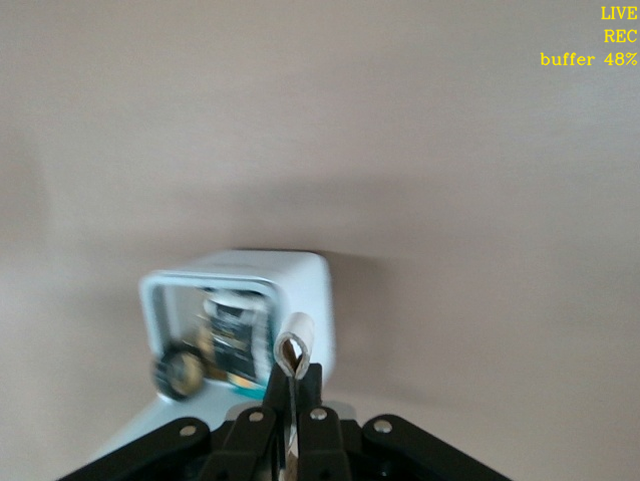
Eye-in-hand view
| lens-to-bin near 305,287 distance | 36.0cm |
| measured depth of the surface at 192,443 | 10.4cm |
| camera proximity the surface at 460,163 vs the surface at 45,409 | the surface at 460,163 |
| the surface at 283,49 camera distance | 38.4cm |
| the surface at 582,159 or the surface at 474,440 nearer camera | the surface at 582,159 |
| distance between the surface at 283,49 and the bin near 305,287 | 23.5cm |
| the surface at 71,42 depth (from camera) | 47.8cm |
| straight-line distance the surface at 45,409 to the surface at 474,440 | 70.5cm |
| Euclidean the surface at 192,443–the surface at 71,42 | 55.0cm |
